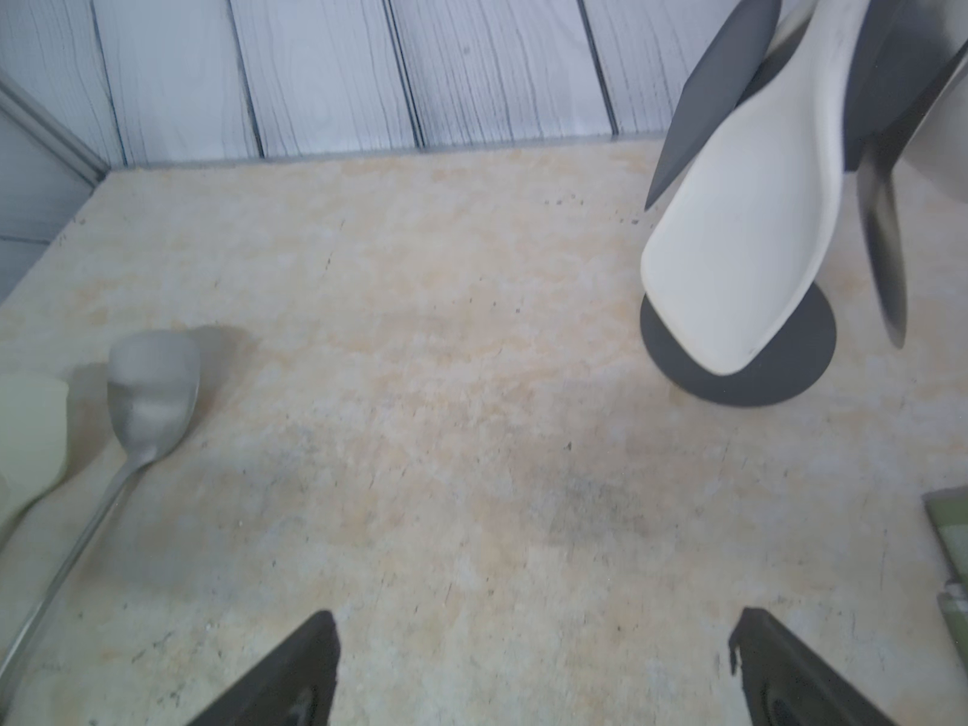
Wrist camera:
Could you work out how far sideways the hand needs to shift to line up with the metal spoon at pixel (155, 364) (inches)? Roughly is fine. left: 13 in
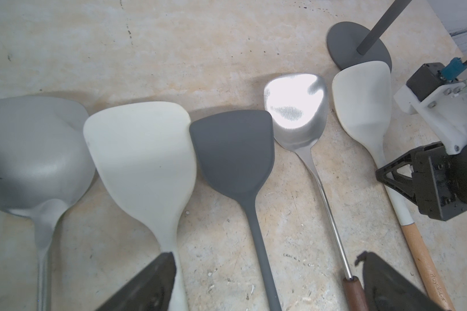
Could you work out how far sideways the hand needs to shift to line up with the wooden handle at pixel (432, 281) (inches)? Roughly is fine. right: 9 in
